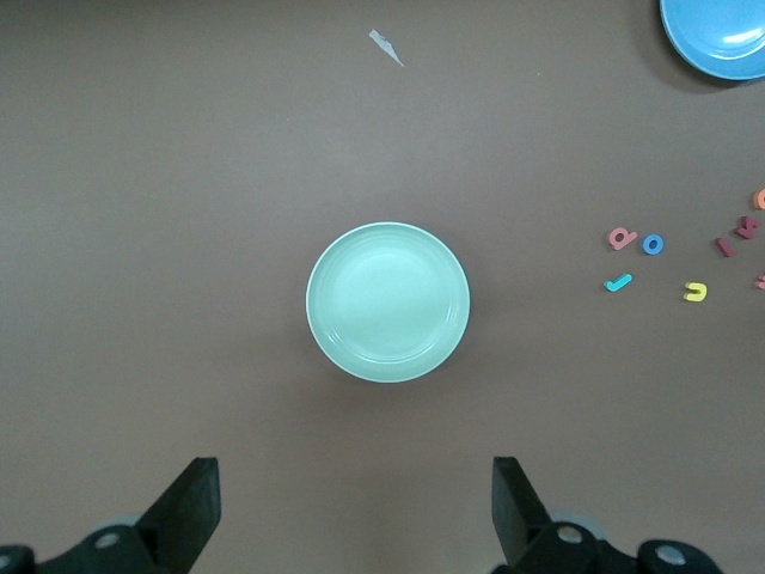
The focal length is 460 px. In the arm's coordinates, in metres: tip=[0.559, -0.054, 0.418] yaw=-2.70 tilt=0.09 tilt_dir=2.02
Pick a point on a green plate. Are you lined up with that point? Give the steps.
Green plate: at (389, 295)
Going straight down, the gripper lands at: (377, 281)
Offset right in the picture ≈ 0.013 m
Offset up in the picture ≈ -0.018 m
Picture right, in the arm's axes = (cos(yaw), sin(yaw)) = (cos(-2.70), sin(-2.70)) = (-0.904, -0.427)
Picture up, in the arm's axes = (-sin(yaw), cos(yaw)) = (0.427, -0.904)
Move = offset right * picture right + offset up * picture up = 0.013 * (-0.904, -0.427) + (-0.018) * (0.427, -0.904) = (-0.019, 0.011) m
Target = tip + move = (0.559, -0.054) + (-0.019, 0.011) = (0.540, -0.043) m
Length of the move = sqrt((-0.019)^2 + 0.011^2) = 0.022 m
Lined up (within 0.02 m)? 0.022 >= 0.02, so no
